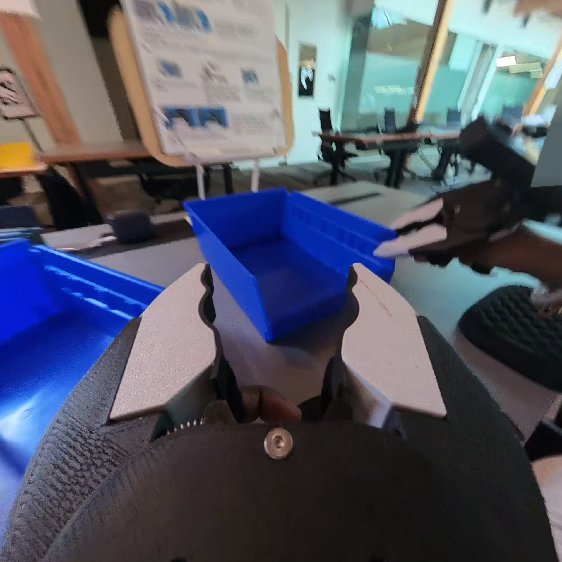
Prompt: How far back from the lens is the blue bin @ (316,231)? [centimetres]
Response: 43.5 cm

Prompt: How far are point (541,435) and point (305,302) from each other? [centimetres]
Response: 24.0 cm

Prompt: Depth reading at point (7,135)? [centimetres]
Response: 268.4 cm

Prompt: does the grey worktop @ (426,286) exceed 50 cm in distance from the camera
Yes or no?
Response: no

